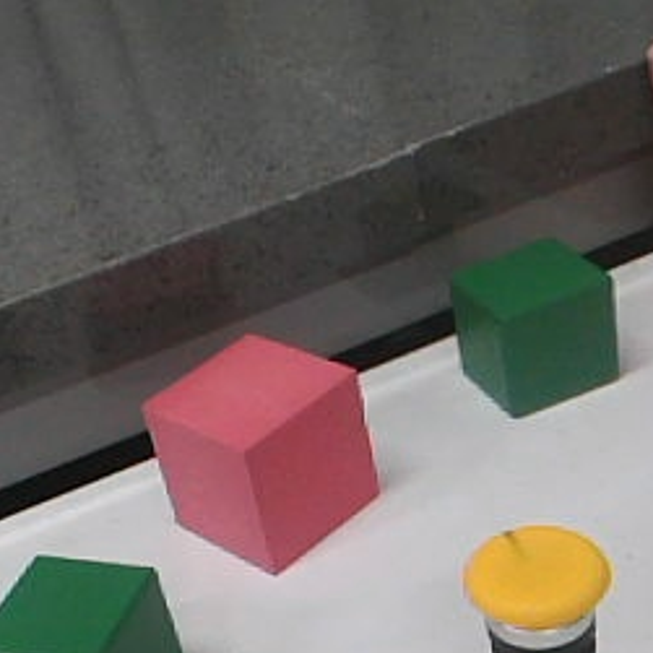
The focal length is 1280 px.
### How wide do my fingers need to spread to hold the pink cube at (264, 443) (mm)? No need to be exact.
89 millimeters

